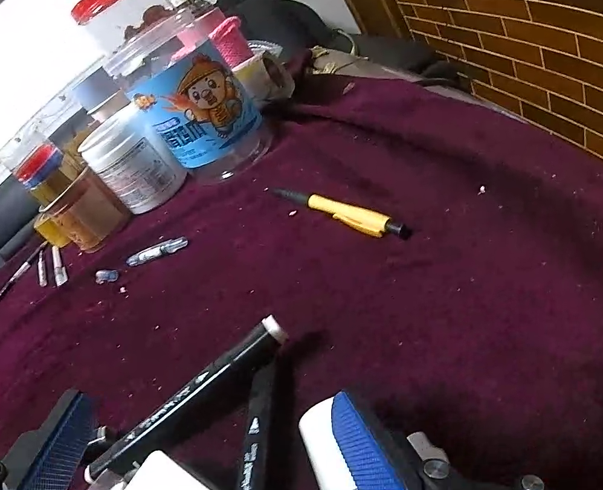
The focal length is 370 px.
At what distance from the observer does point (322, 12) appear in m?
1.469

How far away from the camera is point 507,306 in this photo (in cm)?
15.6

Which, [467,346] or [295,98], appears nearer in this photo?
[467,346]

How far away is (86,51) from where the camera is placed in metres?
1.213

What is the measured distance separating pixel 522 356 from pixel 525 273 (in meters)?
0.044

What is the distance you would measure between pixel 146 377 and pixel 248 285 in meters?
0.090

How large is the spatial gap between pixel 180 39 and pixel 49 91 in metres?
1.423

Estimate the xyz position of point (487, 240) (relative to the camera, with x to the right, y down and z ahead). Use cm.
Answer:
(10.2, -0.6, 18.6)

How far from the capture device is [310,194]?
26.5 cm

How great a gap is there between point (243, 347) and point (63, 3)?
1647 mm

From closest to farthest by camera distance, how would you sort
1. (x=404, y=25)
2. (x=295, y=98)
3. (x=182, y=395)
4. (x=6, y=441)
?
(x=182, y=395) → (x=6, y=441) → (x=295, y=98) → (x=404, y=25)

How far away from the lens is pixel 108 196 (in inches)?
14.68

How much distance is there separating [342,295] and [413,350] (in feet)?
0.175

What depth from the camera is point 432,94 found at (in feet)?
0.923

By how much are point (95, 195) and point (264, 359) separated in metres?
0.303

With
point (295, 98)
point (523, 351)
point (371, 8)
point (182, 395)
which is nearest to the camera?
point (523, 351)

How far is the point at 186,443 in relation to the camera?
16.7 cm

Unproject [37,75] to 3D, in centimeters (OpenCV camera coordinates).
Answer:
(-104.1, -77.9, 116.9)

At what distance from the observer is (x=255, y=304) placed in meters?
0.223

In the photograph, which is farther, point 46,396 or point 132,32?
point 132,32

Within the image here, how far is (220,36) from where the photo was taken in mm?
409

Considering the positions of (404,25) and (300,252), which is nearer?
(300,252)

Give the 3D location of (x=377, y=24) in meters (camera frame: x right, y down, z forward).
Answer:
(0.341, -0.849, 1.248)
